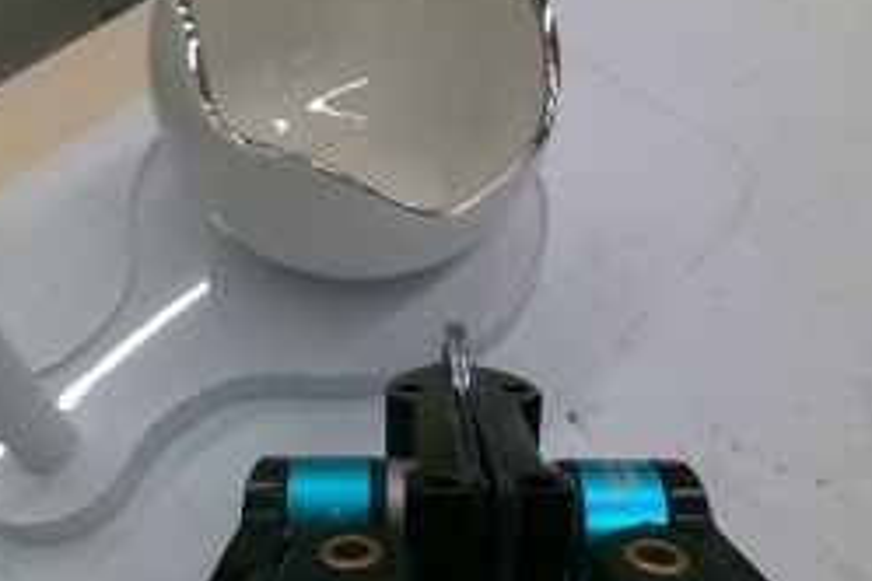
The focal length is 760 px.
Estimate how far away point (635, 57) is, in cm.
37.9
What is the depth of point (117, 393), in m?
0.258
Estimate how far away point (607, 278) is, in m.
0.308
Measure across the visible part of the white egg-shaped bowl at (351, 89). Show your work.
True size ≈ 12.4 cm
Edges: (162, 127), (551, 127)
Size in the image = 551 - 162 = 389 px
